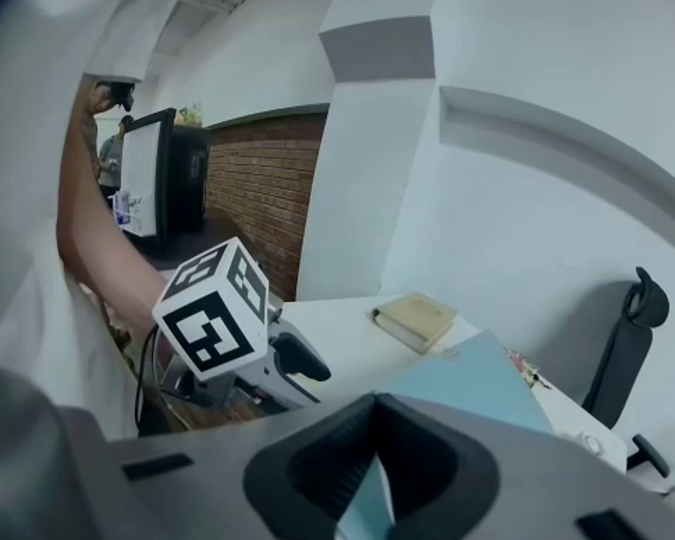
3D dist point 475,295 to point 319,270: 65.7 centimeters
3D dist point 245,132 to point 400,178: 134.5 centimeters
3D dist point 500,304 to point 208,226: 141.5 centimeters
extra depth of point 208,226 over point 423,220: 26.5 centimeters
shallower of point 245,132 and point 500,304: point 500,304
